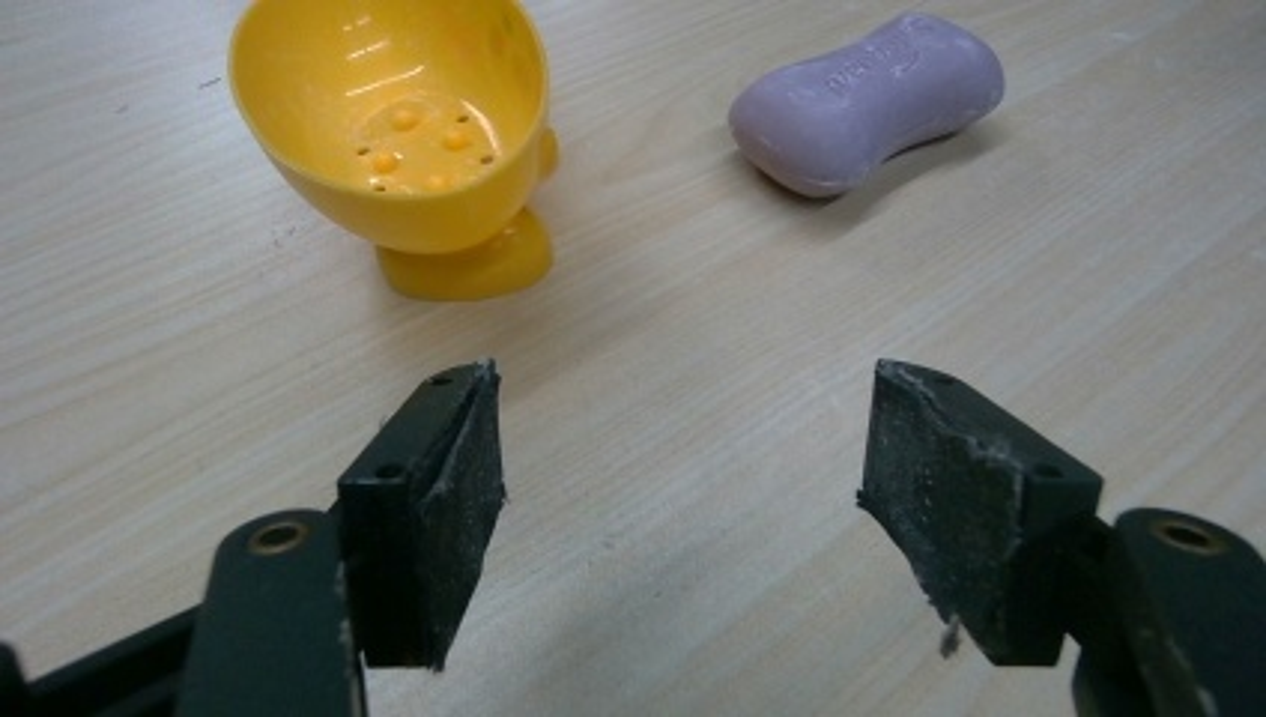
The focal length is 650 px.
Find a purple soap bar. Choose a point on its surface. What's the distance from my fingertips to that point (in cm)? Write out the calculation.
Where the fingertips would meet: pixel (688, 401), depth: about 11.4 cm
Purple soap bar: pixel (867, 100), depth: about 19.1 cm
Ahead = object depth - fingertip depth = 19.1 - 11.4 = 7.7 cm
Right of the fingertips: about 6.0 cm
Down from the fingertips: about -8.4 cm
Total distance = sqrt(ahead^2 + right^2 + down^2) = sqrt(7.7^2 + 6.0^2 + (-8.4)^2) = 12.9 cm
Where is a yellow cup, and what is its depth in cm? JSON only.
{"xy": [395, 126], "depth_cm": 19.1}
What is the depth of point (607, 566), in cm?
14.0
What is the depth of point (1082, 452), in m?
0.15
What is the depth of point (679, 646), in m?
0.13
